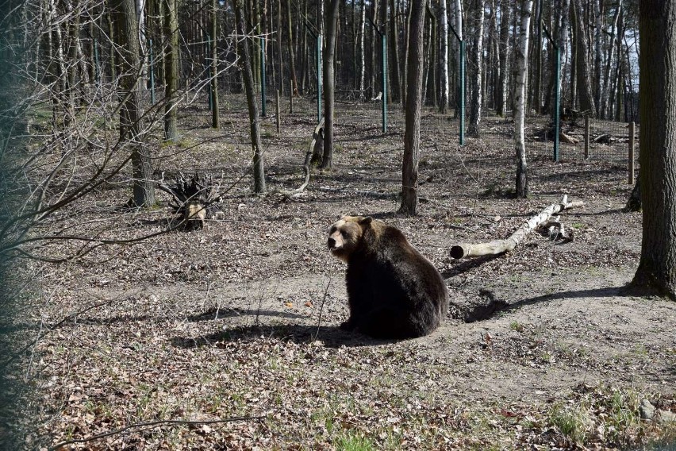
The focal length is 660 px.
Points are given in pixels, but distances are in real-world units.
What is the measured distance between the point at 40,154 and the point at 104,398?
2.48 m

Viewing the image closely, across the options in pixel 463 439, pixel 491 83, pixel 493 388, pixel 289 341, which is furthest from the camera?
pixel 491 83

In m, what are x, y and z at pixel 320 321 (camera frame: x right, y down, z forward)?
(-0.22, 1.19, 8.27)

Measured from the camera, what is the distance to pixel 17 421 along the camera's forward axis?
10.9 feet

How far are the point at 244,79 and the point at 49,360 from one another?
31.3 ft

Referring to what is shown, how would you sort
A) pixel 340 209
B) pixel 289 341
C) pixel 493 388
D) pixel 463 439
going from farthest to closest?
1. pixel 340 209
2. pixel 289 341
3. pixel 493 388
4. pixel 463 439

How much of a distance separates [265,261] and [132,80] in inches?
261

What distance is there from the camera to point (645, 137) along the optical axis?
8258 mm

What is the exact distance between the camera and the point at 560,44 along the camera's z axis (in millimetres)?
30250

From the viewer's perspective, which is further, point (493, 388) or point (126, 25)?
point (126, 25)

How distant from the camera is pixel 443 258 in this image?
11.3 metres

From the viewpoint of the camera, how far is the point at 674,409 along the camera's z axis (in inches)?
214

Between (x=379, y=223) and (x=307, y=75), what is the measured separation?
41.2m

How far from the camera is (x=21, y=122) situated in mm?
3932

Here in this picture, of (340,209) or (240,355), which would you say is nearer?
(240,355)

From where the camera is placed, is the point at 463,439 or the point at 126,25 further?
the point at 126,25

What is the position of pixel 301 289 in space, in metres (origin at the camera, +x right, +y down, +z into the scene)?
(-0.54, 0.94, 9.79)

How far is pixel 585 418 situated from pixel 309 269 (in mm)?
6211

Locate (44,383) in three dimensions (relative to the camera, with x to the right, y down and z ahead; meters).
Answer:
(-2.18, 1.17, 4.91)

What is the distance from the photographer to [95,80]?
552cm

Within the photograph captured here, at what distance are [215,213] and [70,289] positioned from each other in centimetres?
602

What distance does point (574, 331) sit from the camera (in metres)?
7.50

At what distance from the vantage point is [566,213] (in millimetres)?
14109
